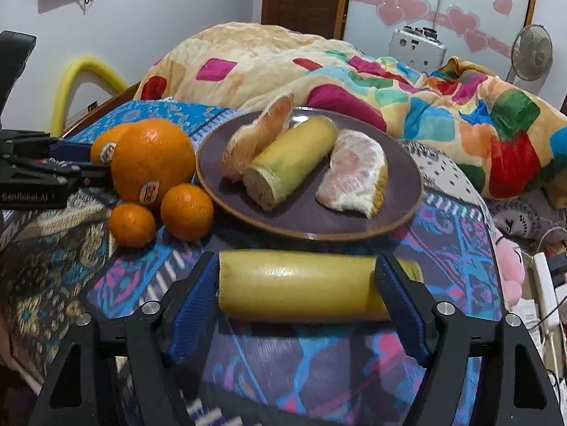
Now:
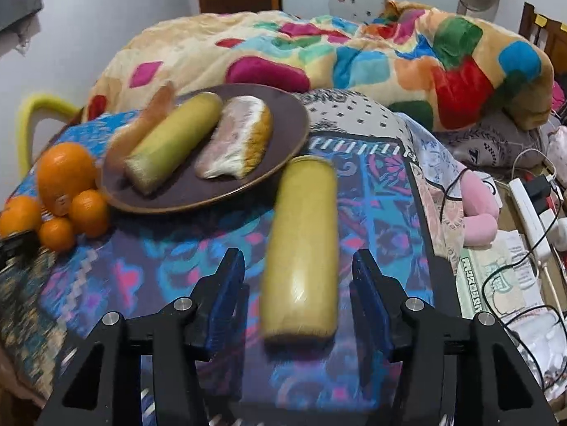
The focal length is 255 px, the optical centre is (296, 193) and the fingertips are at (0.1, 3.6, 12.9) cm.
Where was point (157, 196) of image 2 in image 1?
[278, 215]
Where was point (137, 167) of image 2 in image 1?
[268, 178]
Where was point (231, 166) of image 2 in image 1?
[362, 204]
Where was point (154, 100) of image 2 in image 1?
[273, 109]
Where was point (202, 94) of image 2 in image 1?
[322, 119]
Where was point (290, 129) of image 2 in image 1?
[406, 179]
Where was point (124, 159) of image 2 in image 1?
[250, 165]
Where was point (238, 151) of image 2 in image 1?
[369, 191]
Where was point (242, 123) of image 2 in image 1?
[369, 163]
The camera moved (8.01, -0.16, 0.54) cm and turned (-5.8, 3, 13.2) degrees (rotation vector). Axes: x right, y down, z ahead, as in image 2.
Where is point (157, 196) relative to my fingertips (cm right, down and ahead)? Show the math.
Same point in image 1: (278, 215)
Lens distortion: too large to triangulate
Depth ~ 16.3 cm
Right of the camera ~ -9.9 cm
Down from the camera ~ 0.2 cm
From the fingertips = (right, down, depth) - fingertips = (-9.9, 0.2, 16.3) - (0.1, 3.6, 12.9) = (-10.0, -3.4, 3.4) cm
Would closing now pinch that exact spot? no
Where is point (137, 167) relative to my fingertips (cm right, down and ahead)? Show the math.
Same point in image 1: (268, 178)
Lens distortion: too large to triangulate
Depth ~ 14.9 cm
Right of the camera ~ -10.9 cm
Down from the camera ~ -1.8 cm
From the fingertips = (right, down, depth) - fingertips = (-10.9, -1.8, 14.9) - (0.1, 3.6, 12.9) = (-11.0, -5.4, 2.0) cm
Would closing now pinch that exact spot? no
